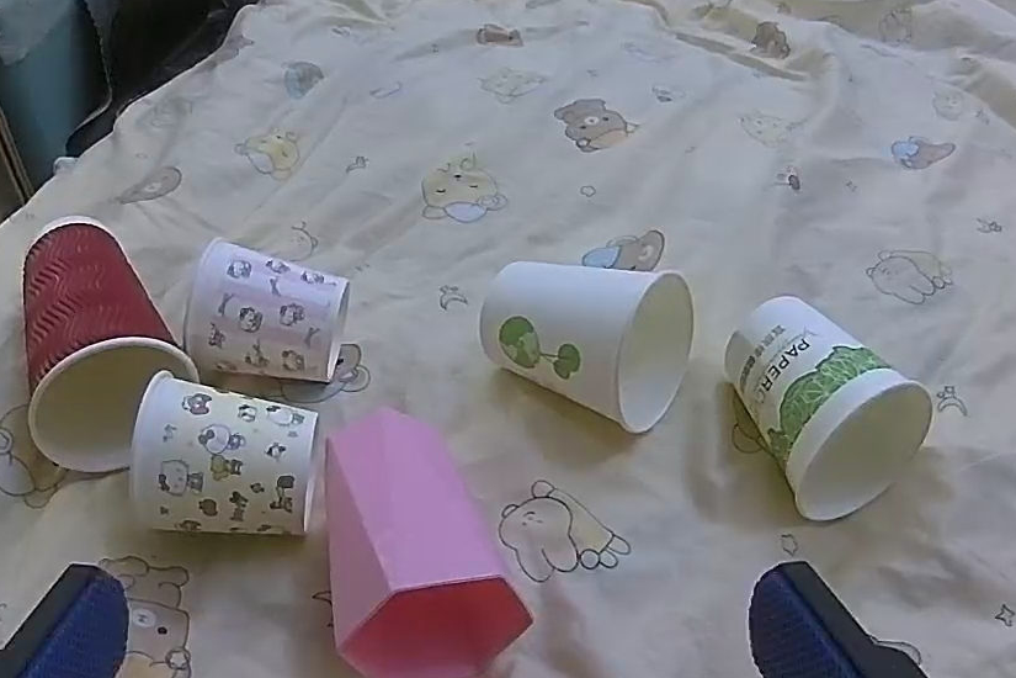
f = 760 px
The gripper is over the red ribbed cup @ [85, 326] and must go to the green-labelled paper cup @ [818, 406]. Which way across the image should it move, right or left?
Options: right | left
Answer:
right
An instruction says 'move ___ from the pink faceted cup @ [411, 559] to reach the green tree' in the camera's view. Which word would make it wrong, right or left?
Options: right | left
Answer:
left
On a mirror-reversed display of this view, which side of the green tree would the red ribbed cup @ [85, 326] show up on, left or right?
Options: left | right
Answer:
right
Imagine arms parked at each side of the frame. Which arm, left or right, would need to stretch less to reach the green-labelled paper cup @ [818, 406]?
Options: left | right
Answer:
right
